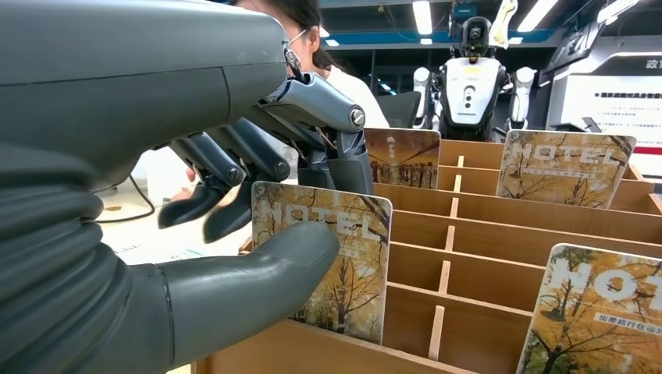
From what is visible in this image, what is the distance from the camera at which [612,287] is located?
95 millimetres

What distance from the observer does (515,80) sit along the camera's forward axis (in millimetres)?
1640

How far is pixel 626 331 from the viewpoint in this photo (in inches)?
3.84

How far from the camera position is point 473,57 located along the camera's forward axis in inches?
65.77

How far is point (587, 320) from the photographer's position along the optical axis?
0.328 ft

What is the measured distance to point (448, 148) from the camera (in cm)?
22.6

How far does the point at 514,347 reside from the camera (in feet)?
0.398

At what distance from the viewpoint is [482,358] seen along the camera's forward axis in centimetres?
12.6

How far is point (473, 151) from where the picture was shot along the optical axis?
0.219 metres
